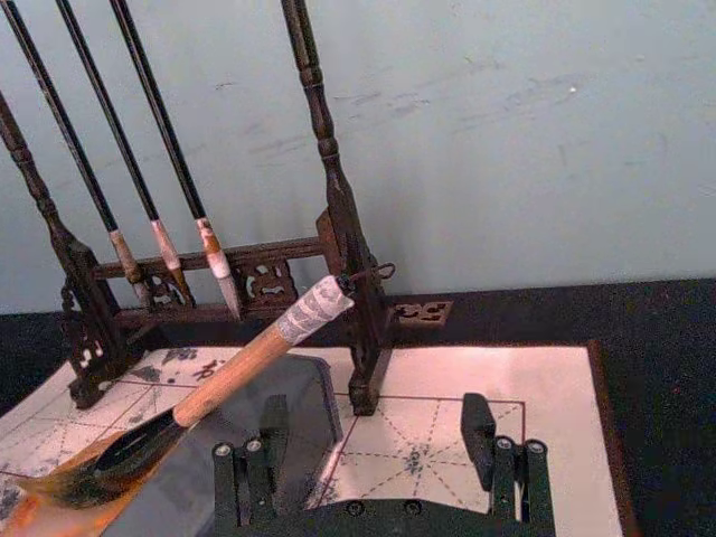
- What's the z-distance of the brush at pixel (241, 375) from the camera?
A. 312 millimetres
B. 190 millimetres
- B. 190 millimetres
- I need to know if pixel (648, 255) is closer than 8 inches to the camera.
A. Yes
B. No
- B. No
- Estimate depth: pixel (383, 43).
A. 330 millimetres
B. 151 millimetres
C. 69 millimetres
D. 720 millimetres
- A. 330 millimetres
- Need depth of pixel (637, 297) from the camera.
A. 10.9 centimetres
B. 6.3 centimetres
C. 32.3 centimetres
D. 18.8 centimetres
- C. 32.3 centimetres
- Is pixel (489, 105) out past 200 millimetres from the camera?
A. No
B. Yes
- B. Yes
